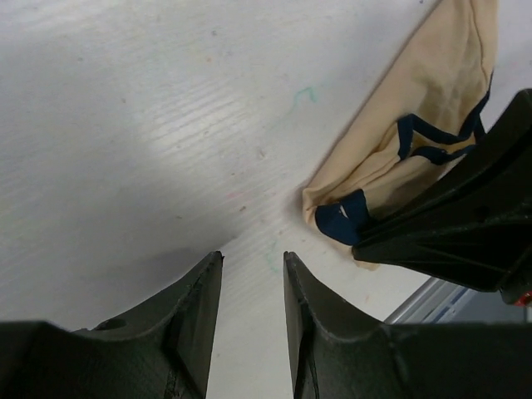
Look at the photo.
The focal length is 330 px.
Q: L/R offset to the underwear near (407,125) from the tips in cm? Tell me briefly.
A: Looks like 9 centimeters right.
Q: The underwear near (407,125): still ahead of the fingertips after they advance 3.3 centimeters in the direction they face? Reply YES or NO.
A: YES
